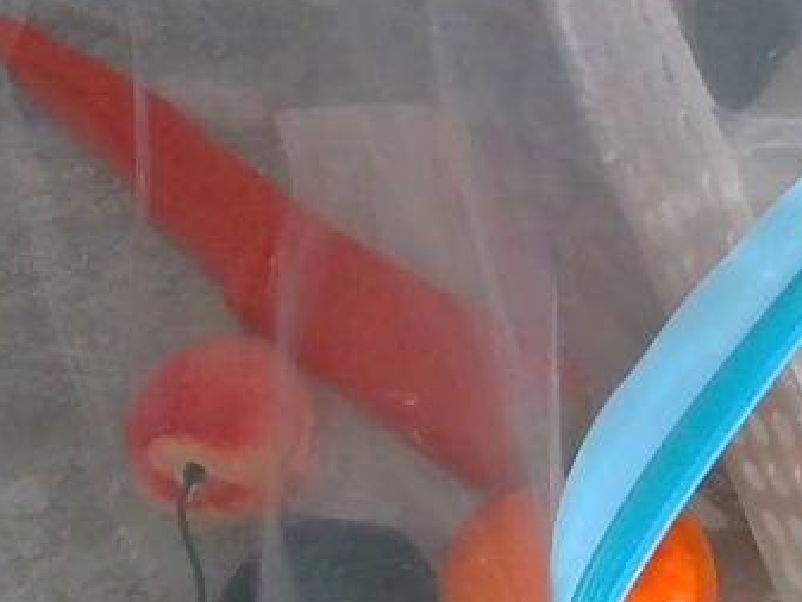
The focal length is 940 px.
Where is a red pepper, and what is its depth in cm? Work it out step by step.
Position in the image: (381, 334)
Edges: (26, 90), (514, 427)
Span in the image = sqrt((514 - 26)^2 + (427 - 90)^2) = 593 px
True span: about 15.7 cm
Distance = focal length * true span / span in the image = 940 * 15.7 / 593 = 24.9 cm
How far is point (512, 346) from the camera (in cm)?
26.7
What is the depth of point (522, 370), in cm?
26.6
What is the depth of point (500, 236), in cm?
26.8
